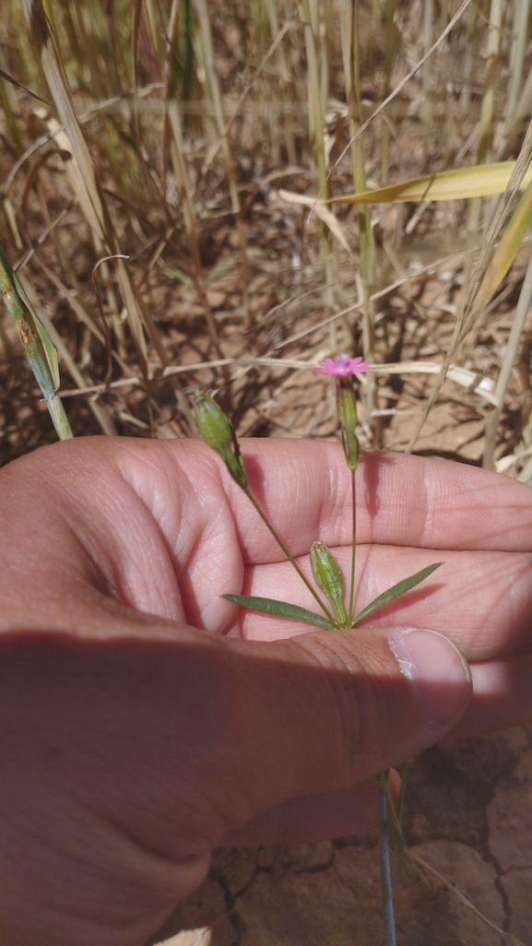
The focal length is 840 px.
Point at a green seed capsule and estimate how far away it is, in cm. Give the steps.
Location: (218, 435)
Endpoints: (197, 393), (246, 488)
Size in the image = sqrt((246 - 197)^2 + (488 - 393)^2) = 107 px
Real size: about 1.9 cm
Distance = focal length * real size / size in the image = 840 * 1.9 / 107 = 14.9 cm
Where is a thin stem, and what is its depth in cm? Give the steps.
Location: (353, 549)
Endpoints: (349, 625), (355, 470)
Size in the image = sqrt((355 - 349)^2 + (625 - 470)^2) = 155 px
Real size: about 3.0 cm
Distance = focal length * real size / size in the image = 840 * 3.0 / 155 = 16.3 cm
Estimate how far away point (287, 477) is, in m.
0.199
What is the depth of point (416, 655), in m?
0.162
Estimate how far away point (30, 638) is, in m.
0.128
